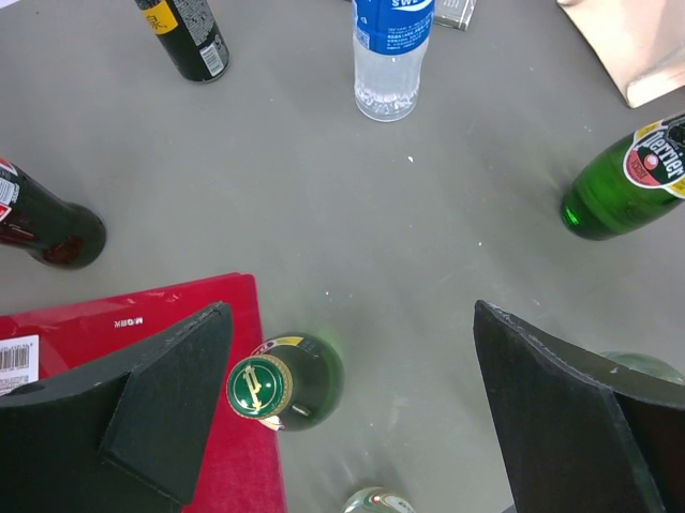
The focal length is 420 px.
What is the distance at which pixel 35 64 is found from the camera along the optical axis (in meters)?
0.46

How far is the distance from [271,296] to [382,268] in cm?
10.3

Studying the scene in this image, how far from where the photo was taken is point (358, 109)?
42.7cm

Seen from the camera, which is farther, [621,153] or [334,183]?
[334,183]

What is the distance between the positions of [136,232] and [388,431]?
11.53 inches

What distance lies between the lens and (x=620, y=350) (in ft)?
1.17

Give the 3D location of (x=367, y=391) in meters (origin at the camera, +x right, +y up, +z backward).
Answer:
(0.021, -0.115, -0.355)

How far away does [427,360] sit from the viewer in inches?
14.17

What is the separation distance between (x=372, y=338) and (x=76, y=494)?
0.30 meters

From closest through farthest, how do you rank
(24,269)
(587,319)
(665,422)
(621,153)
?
1. (665,422)
2. (621,153)
3. (587,319)
4. (24,269)

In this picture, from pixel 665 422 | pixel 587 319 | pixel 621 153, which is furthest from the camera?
pixel 587 319

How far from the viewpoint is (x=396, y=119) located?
42.0cm

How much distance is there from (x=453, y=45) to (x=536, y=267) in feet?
0.83

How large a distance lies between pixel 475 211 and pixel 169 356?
1.129 ft

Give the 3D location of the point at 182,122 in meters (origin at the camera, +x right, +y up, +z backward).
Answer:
(-0.164, 0.137, -0.430)

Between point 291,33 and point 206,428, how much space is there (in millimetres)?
442

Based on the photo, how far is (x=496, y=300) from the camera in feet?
1.22

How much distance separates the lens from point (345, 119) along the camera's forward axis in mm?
425

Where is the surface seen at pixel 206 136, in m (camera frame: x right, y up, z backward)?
(-0.138, 0.121, -0.425)

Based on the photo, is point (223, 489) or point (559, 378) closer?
point (559, 378)

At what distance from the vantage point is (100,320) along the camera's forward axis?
0.38m

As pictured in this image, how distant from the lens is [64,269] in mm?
391

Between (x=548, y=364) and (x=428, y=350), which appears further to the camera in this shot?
(x=428, y=350)
